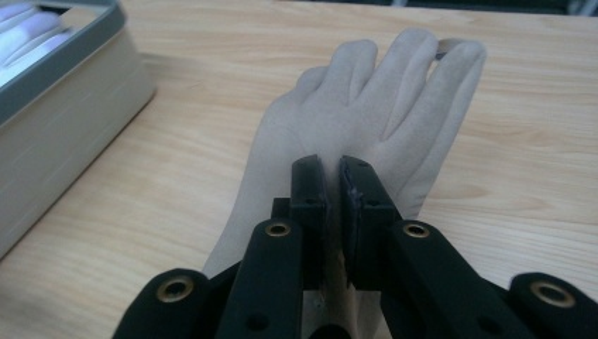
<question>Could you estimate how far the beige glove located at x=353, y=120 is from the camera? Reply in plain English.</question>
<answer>Relative to the camera, the beige glove located at x=353, y=120 sits at a depth of 11.8 cm.</answer>
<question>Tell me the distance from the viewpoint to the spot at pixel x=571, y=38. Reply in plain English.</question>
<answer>The distance from the camera to the spot at pixel x=571, y=38 is 29.8 cm.</answer>
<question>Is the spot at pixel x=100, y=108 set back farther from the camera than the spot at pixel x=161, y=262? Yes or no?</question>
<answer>Yes.</answer>
